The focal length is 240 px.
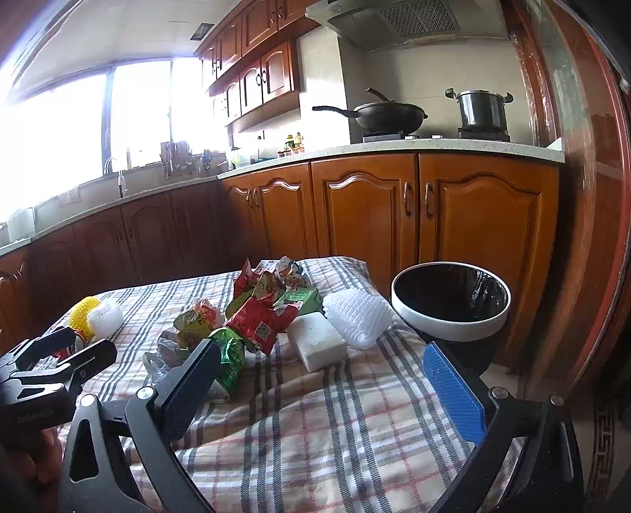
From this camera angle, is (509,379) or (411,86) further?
(411,86)

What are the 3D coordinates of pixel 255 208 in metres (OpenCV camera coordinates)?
(-0.365, -0.348, 1.305)

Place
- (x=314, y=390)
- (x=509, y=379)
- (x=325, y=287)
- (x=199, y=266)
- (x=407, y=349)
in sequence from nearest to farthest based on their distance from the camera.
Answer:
(x=314, y=390)
(x=407, y=349)
(x=325, y=287)
(x=509, y=379)
(x=199, y=266)

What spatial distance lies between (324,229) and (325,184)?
19.6 centimetres

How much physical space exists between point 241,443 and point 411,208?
2.488 feet

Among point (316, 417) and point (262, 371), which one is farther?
point (262, 371)

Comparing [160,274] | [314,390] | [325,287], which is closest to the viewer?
[314,390]

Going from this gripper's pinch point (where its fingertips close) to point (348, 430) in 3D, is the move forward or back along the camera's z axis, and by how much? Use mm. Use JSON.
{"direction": "forward", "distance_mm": 52}

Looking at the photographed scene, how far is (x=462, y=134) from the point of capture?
2.192 feet

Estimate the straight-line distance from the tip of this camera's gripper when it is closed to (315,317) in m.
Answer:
0.17

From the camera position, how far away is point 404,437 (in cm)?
16.2

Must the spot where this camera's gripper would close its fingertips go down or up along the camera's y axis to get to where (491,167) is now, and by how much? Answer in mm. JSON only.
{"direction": "up", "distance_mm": 323}

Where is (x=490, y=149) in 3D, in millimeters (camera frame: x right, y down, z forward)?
(453, -323, 469)

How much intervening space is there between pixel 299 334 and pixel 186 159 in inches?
76.42

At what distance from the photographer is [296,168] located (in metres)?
1.00

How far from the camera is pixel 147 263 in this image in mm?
1266

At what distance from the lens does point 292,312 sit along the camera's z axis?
30.1 cm

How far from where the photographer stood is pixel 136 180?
1.40 m

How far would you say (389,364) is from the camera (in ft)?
0.83

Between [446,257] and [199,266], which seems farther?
[199,266]

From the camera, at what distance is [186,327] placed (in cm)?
26.6

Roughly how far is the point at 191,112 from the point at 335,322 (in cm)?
252.0

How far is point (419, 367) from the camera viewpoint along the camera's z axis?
0.23m

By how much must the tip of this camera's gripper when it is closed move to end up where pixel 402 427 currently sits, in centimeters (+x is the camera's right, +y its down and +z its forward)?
(7.1, 10.1, 4.2)

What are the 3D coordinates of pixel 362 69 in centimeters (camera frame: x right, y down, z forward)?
(24.1, -116.3, 103.0)

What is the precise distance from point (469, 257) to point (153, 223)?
165.4 cm
